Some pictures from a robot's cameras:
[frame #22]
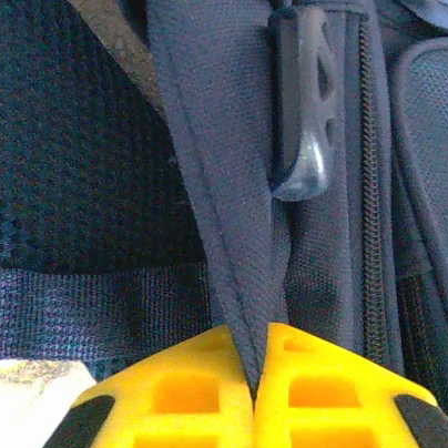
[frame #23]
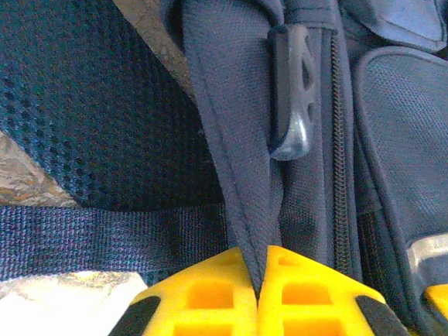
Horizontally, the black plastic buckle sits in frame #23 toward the right.
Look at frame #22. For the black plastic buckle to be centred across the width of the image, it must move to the left.
